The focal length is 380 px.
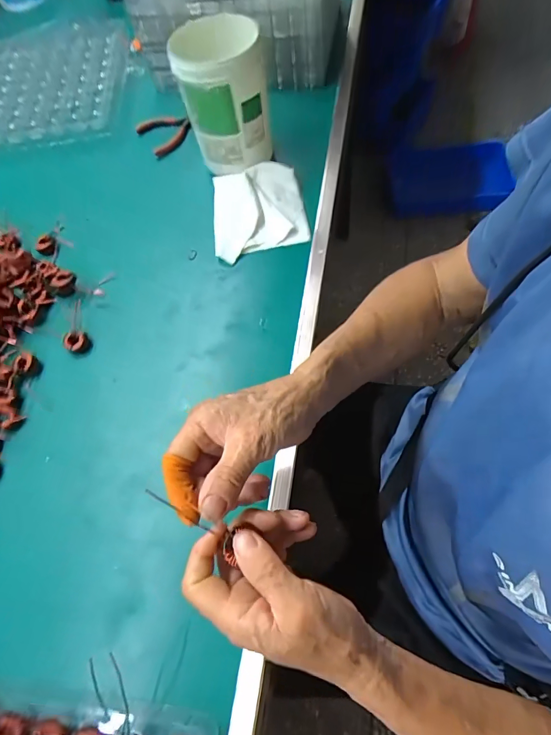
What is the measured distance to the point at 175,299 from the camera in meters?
0.487

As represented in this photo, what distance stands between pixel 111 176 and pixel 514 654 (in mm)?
755

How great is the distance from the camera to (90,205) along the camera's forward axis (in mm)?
563

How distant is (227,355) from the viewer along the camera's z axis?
0.439 meters

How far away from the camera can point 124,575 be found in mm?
336

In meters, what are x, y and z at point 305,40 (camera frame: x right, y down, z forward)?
(0.044, -0.455, 0.592)

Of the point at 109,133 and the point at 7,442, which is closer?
the point at 7,442

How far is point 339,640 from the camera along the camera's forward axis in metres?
0.206

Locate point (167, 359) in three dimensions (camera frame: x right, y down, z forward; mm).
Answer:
(-120, -5, 440)

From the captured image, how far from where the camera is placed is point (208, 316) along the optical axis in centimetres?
46.6

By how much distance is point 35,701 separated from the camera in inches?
11.19

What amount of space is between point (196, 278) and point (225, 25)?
0.311m

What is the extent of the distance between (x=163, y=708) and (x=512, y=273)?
0.412 metres

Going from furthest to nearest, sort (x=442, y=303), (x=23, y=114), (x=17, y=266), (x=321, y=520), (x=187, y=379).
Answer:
1. (x=23, y=114)
2. (x=321, y=520)
3. (x=17, y=266)
4. (x=187, y=379)
5. (x=442, y=303)

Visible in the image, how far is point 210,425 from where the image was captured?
0.885 feet

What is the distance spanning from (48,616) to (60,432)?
17.7 centimetres

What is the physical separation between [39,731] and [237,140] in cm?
61.8

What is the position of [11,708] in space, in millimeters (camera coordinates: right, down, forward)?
(-206, 267, 283)

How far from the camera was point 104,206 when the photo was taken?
1.854 ft

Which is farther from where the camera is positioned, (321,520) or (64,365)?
(321,520)

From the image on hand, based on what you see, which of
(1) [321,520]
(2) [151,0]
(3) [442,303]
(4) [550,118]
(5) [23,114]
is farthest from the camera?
(5) [23,114]

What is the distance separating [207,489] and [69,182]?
0.531 meters

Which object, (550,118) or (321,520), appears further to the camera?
(321,520)
